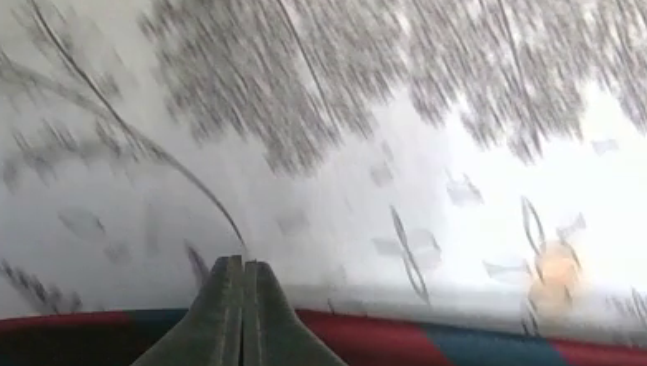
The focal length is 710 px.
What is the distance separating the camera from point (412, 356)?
0.518ft

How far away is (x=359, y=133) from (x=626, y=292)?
2.88 inches

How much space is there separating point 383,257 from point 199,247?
0.040 m

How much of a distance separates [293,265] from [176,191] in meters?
0.030

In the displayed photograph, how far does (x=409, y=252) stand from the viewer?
15.8 centimetres

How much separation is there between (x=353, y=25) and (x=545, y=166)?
5.2cm

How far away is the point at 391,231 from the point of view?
0.512 ft

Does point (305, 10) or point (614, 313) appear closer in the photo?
point (305, 10)

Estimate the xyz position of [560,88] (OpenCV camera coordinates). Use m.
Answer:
(0.050, -0.020, 0.157)

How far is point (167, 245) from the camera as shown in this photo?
0.148 m

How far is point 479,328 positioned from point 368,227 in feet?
0.117

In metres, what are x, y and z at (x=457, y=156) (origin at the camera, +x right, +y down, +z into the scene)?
(0.028, -0.006, 0.156)

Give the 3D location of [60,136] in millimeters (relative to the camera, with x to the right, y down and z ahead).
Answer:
(-53, -9, 140)

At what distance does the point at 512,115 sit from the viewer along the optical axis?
0.512 feet

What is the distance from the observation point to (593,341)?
0.169m

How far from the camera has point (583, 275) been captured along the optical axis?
166 mm

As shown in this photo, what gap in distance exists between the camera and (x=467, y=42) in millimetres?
152

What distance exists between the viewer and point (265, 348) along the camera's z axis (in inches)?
3.78

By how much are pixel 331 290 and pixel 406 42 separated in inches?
2.17

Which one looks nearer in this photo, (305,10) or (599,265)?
(305,10)
